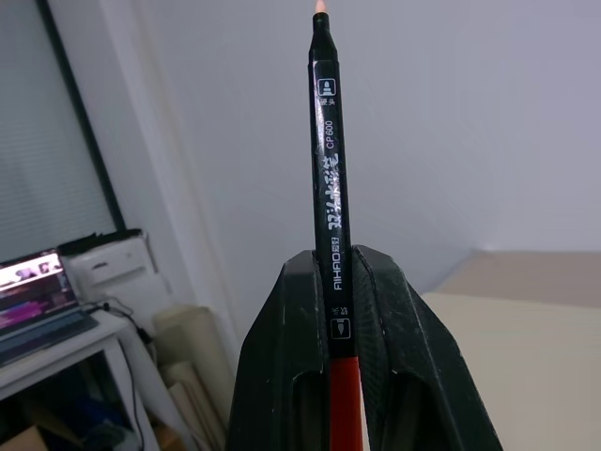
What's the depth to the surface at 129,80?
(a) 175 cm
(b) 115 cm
b
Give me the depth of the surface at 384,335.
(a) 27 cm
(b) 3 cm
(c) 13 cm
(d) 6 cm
d
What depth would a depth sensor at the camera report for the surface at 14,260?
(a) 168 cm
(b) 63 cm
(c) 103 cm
c
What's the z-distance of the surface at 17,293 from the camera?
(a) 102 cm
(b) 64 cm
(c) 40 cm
a
